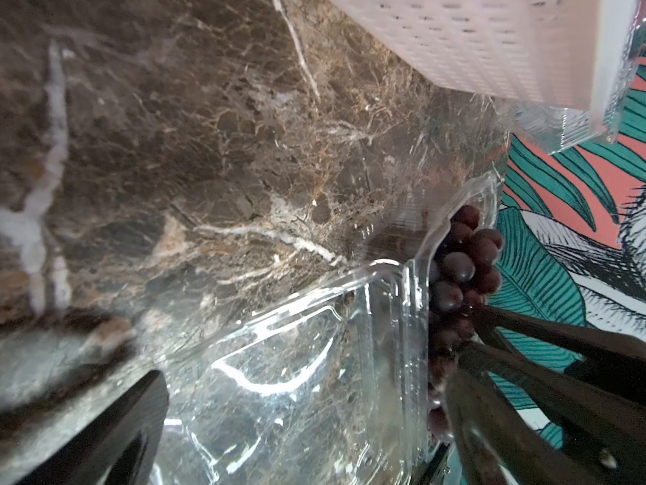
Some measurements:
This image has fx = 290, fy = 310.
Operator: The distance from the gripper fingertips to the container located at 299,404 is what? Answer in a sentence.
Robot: The separation between the fingertips and the container located at 299,404 measures 4 inches.
